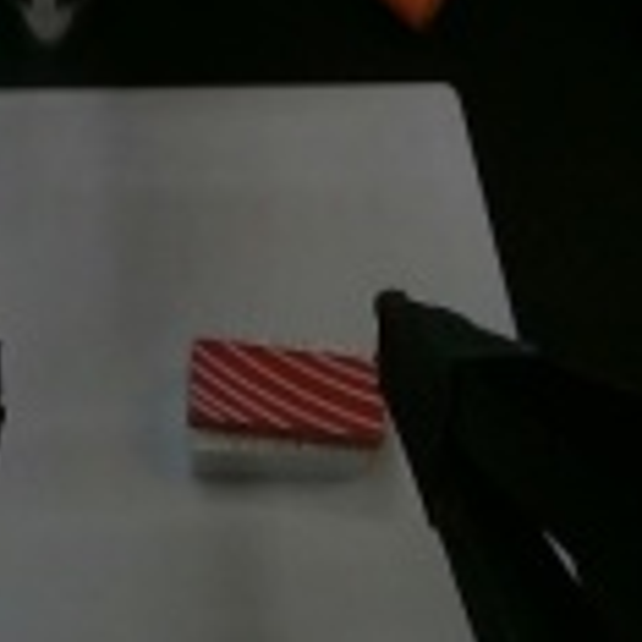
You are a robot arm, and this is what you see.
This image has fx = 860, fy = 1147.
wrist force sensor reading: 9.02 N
quick q: the sushi at x=299, y=397 farther from cam than the spot at pixel x=90, y=161? Reply YES or NO.

NO

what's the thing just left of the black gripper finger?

a small red and white striped block, like toy sushi

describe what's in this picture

a dim, blurry view of a red striped block with a white base on a pale board, with a dark gripper finger next to it on the right.

Give me the range from the camera to the spot at pixel x=249, y=545. I need it in centimetres.

About 35.7 cm

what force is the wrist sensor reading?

the wrist force sensor reads 9.02 N.

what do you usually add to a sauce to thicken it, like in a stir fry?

a cornstarch slurry

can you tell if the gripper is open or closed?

can't tell for sure from this view

